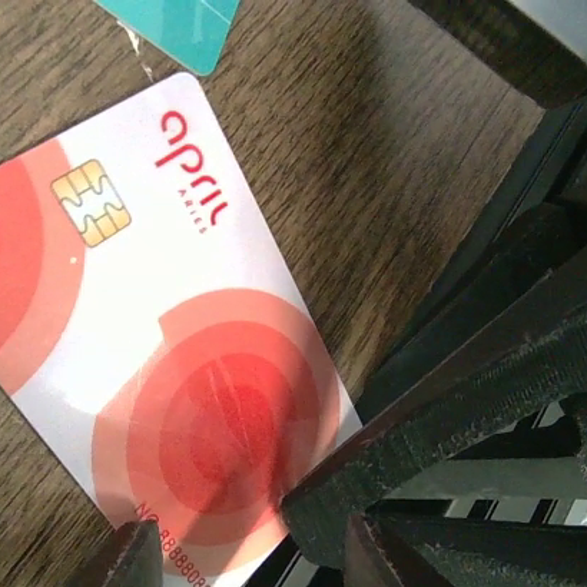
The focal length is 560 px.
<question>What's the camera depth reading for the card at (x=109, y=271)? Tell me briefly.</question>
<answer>89 millimetres, roughly.</answer>
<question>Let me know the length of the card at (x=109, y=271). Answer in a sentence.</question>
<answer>I'd guess 86 millimetres.</answer>
